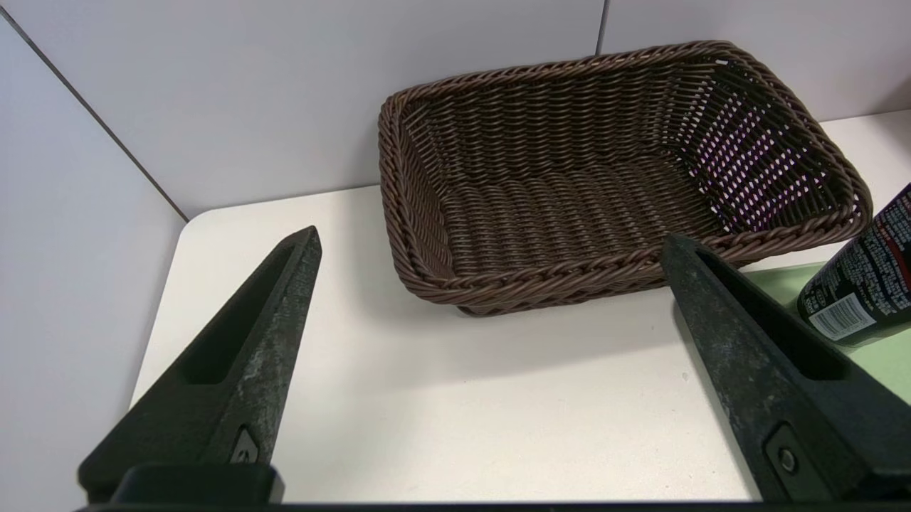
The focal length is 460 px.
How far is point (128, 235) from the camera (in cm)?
38.2
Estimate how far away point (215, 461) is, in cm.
6.4
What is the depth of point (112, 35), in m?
0.316
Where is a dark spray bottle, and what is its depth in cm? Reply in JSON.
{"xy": [862, 284], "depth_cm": 26.6}
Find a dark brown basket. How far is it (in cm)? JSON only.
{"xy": [605, 178], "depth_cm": 41.8}
